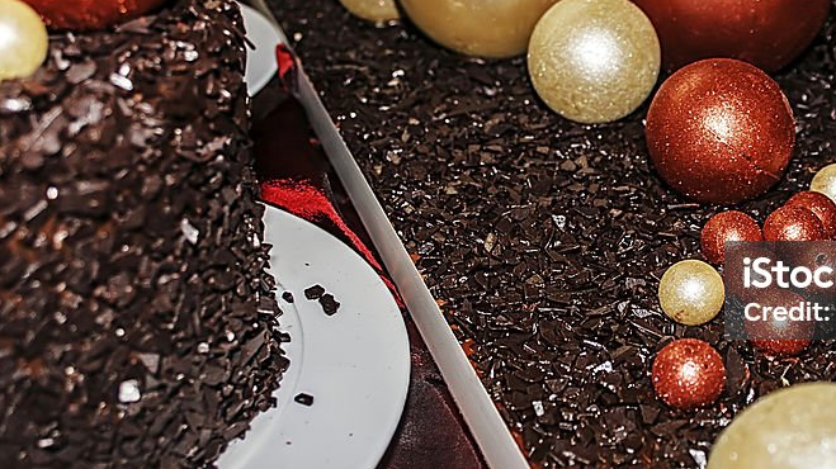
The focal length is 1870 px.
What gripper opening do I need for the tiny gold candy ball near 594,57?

39 mm

